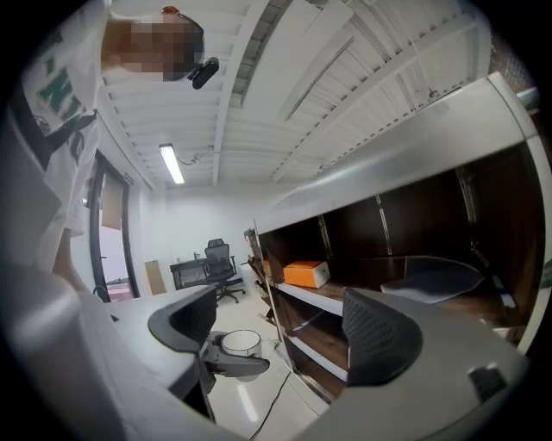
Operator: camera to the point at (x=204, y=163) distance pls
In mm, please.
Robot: approximately 2595 mm
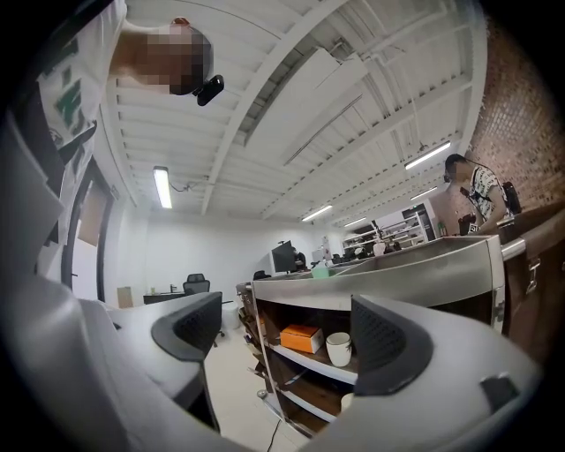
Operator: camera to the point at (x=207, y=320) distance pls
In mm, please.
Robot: approximately 64 mm
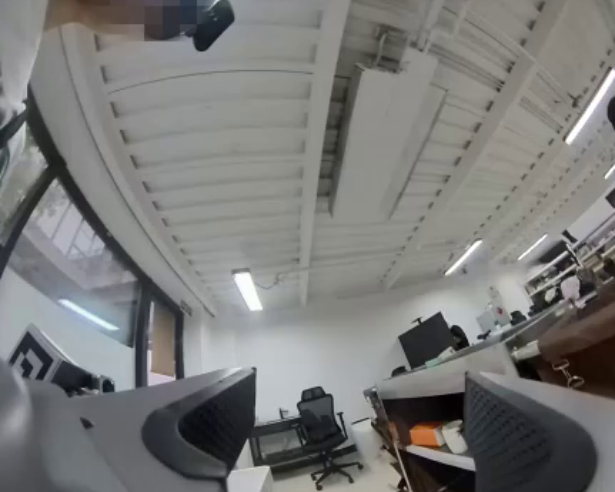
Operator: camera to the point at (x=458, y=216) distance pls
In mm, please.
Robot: approximately 3105 mm
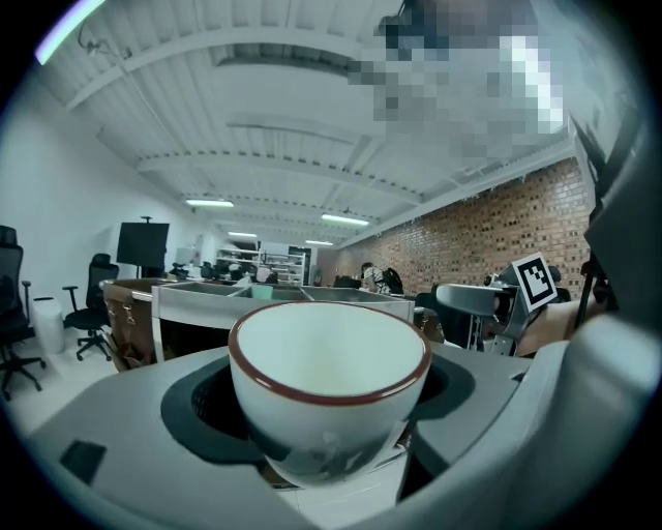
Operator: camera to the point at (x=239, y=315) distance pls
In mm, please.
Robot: approximately 333 mm
